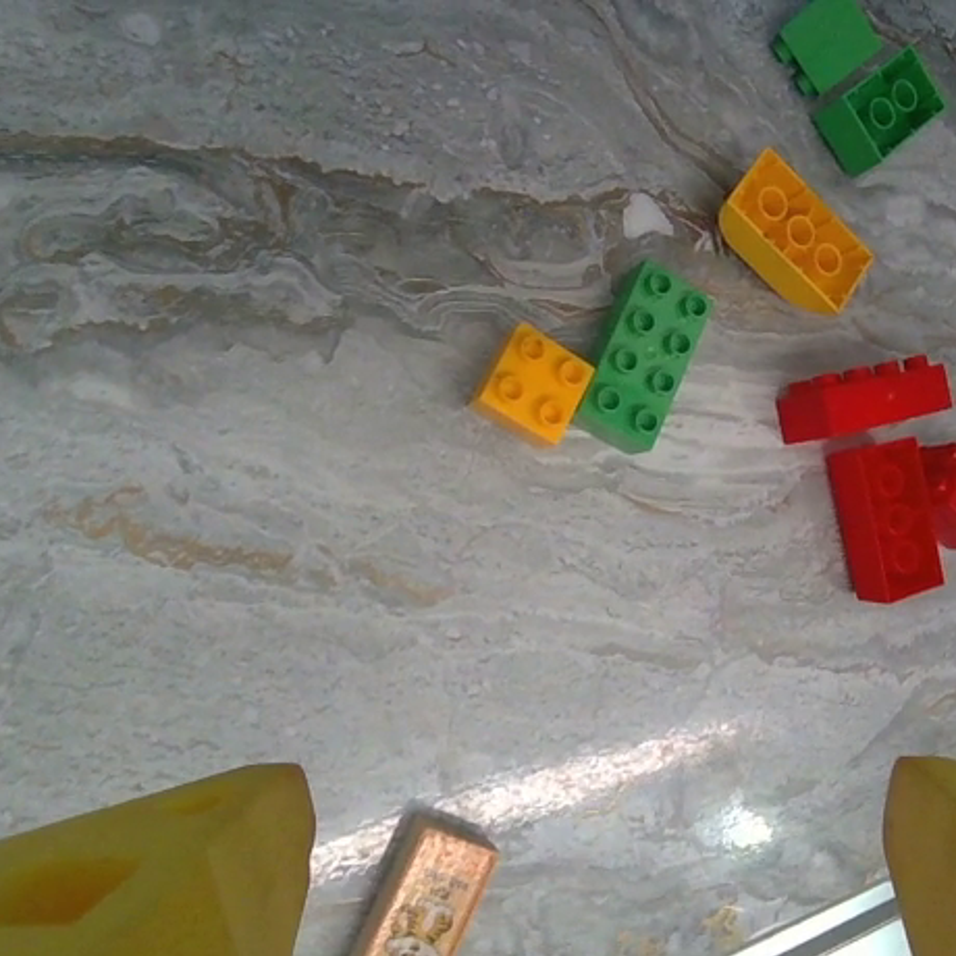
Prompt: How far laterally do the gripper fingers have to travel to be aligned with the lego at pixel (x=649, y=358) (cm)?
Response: right 2.0 centimetres

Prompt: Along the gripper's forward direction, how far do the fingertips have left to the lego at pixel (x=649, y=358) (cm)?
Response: roughly 22.0 centimetres

